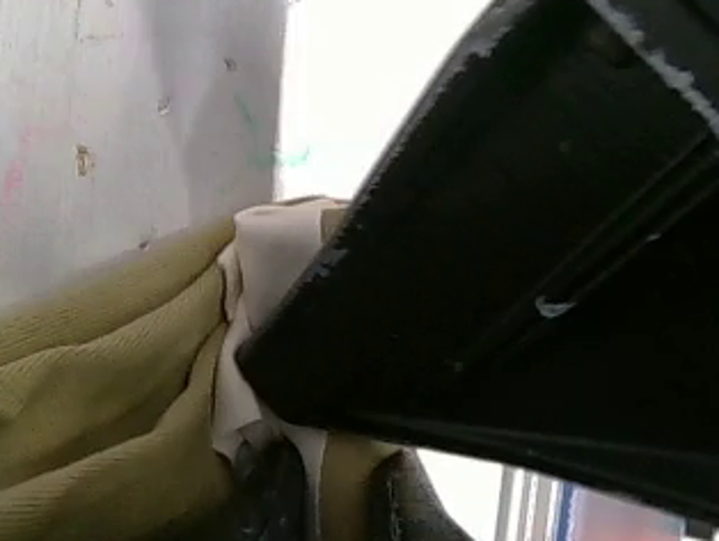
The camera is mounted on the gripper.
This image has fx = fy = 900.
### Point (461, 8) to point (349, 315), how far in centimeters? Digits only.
12.2

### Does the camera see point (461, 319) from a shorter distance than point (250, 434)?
yes

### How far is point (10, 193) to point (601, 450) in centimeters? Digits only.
7.1

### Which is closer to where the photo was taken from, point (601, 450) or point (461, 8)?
point (601, 450)

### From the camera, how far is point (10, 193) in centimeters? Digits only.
9.9

